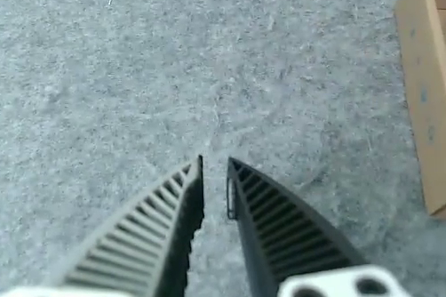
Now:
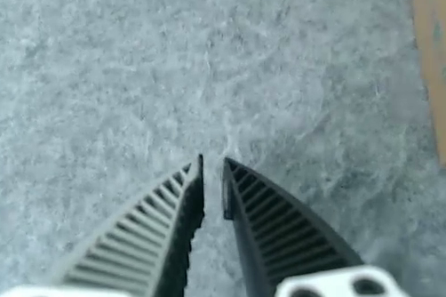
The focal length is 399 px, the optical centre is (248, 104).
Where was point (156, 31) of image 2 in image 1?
[170, 84]
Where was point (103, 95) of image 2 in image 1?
[119, 141]
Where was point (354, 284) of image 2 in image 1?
on the gripper
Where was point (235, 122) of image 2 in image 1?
hidden
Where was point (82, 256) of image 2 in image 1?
on the gripper
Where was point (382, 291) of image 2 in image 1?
on the gripper
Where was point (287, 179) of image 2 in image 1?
hidden
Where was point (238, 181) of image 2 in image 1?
on the gripper
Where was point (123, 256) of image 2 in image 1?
on the gripper
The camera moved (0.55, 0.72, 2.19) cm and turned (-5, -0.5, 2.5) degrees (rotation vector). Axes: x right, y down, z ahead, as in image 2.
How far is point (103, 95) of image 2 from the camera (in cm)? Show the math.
Match in image 1: (119, 141)
Lens distortion: small
With the camera's turn undone = (119, 141) rotated by (5, 0.5, -2.5) degrees = (124, 111)
Disparity in x = 124 - 103 = 21 px
Pixels from centre = 124 - 248 = -124 px
Depth = (focal length · move right - pixels from centre · move ahead) / disparity = (399 · 0.55 - (-124) · 2.19) / 21 = (219.45 - (-271.56)) / 21 = 491.01 / 21 = 23.4 cm
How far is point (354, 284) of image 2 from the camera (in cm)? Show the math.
Match in image 1: it moves with the camera, so can't triangulate
Depth ≈ 7.6 cm
